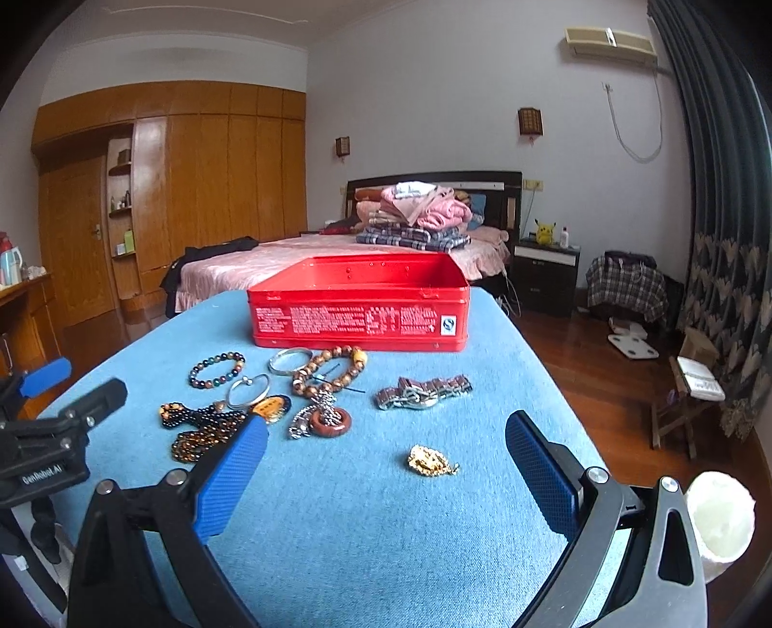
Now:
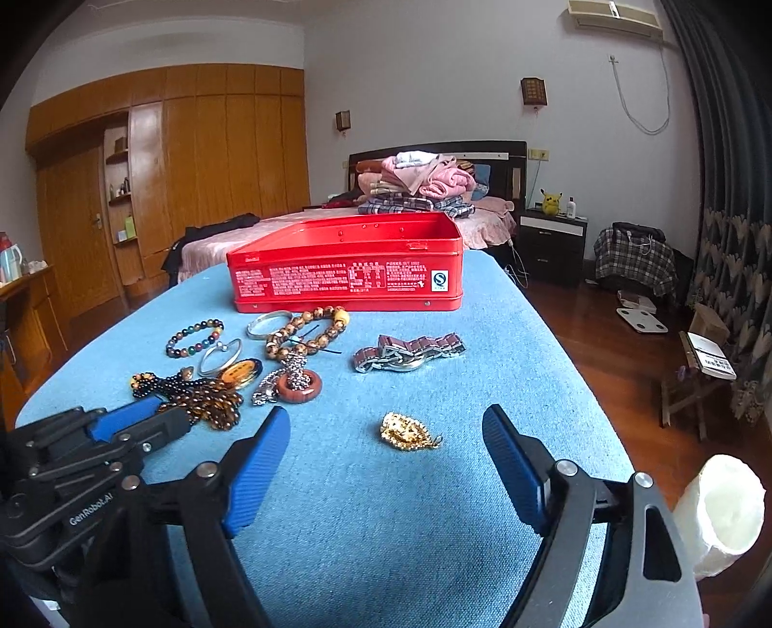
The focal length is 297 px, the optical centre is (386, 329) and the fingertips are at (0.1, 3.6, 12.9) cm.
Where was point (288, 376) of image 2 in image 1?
[321, 412]
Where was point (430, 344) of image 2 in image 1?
[443, 385]
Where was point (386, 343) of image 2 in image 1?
[406, 384]
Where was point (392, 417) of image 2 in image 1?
[418, 449]
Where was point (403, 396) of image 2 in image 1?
[422, 430]
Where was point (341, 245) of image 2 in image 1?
[361, 290]
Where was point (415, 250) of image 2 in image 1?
[428, 298]
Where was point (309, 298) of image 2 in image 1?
[327, 337]
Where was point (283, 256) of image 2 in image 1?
[305, 297]
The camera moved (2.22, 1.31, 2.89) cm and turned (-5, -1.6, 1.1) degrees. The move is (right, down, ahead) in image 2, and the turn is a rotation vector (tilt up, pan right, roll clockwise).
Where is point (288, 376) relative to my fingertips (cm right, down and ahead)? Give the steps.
Same point in image 1: (321, 412)
Lens distortion: small
Corrected for the turn = (321, 412) rotated by (5, 1.6, -1.1) degrees = (332, 385)
Shift in x = 332 - 288 = 44 px
Pixels from centre = 332 - 386 = -54 px
Depth = (focal length * move right - pixels from centre * move ahead) / shift = (297 * 2.22 - (-54) * 2.89) / 44 = (659.34 - (-156.06)) / 44 = 815.4 / 44 = 18.5 cm
Right of the camera ~ -6.4 cm
Down from the camera ~ 3.0 cm
Offset = (right, down, depth) - fingertips = (-6.4, 3.0, 18.5) - (0.1, 3.6, 12.9) = (-6.5, -0.6, 5.6) cm
Would the fingertips close on that exact spot? no
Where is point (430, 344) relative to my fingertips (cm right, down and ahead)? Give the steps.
Same point in image 1: (443, 385)
Lens distortion: small
Corrected for the turn = (443, 385) rotated by (5, 1.6, -1.1) degrees = (452, 358)
Shift in x = 452 - 430 = 22 px
Pixels from centre = 452 - 386 = 66 px
Depth = (focal length * move right - pixels from centre * move ahead) / shift = (297 * 2.22 - 66 * 2.89) / 22 = (659.34 - 190.74) / 22 = 468.6 / 22 = 21.3 cm
Right of the camera = (x - centre x) * depth / focal length = (430 - 386) * 21.3 / 297 = 3.2 cm
Down from the camera = (y - centre y) * depth / focal length = (344 - 329) * 21.3 / 297 = 1.1 cm
Offset = (right, down, depth) - fingertips = (3.2, 1.1, 21.3) - (0.1, 3.6, 12.9) = (3.1, -2.5, 8.4) cm
Would the fingertips close on that exact spot? no
